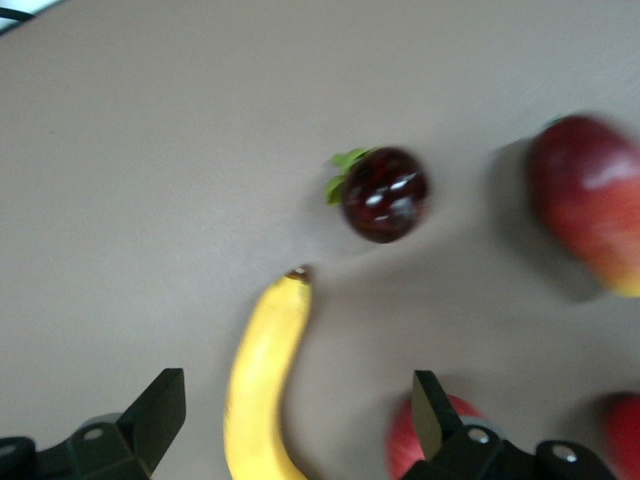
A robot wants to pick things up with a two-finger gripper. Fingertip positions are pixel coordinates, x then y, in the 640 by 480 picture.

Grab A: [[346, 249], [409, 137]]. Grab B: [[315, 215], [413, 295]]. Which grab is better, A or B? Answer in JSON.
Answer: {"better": "A", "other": "slips"}

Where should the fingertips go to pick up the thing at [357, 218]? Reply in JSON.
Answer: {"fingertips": [[331, 149], [422, 238]]}

